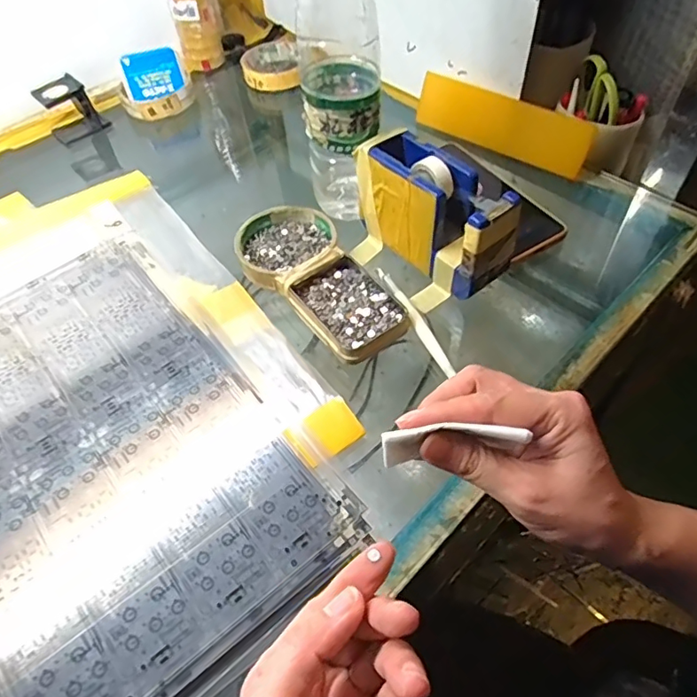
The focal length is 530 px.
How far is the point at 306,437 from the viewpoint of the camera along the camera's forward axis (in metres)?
0.339

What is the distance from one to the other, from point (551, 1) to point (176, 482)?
22.70 inches

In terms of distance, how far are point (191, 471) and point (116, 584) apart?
71mm

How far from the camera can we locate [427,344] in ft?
1.274

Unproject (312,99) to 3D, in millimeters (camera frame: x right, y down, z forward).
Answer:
(-27, -189, 408)

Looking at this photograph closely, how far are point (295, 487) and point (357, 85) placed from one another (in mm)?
331

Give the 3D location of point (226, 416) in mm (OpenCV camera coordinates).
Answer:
(-80, 45, 351)

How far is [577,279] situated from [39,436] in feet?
1.952

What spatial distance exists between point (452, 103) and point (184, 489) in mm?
468

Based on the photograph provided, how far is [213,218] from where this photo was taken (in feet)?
2.614

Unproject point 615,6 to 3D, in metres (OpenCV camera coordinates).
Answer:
(0.268, -0.341, 0.524)

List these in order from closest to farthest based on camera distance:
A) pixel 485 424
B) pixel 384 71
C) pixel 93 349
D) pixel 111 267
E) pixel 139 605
pixel 485 424 → pixel 139 605 → pixel 93 349 → pixel 111 267 → pixel 384 71

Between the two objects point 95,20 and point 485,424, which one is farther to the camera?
point 95,20

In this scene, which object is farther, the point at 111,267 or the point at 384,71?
the point at 384,71

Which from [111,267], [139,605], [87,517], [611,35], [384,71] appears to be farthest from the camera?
[384,71]

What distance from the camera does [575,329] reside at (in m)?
0.608

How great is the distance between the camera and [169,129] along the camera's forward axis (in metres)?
0.639

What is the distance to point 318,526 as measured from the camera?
30.8 cm

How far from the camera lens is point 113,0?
0.634 metres

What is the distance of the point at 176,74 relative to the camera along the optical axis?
0.626 m

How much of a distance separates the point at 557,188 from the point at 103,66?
0.561 m

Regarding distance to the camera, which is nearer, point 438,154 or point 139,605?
point 139,605

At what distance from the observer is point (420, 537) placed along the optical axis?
0.313 m
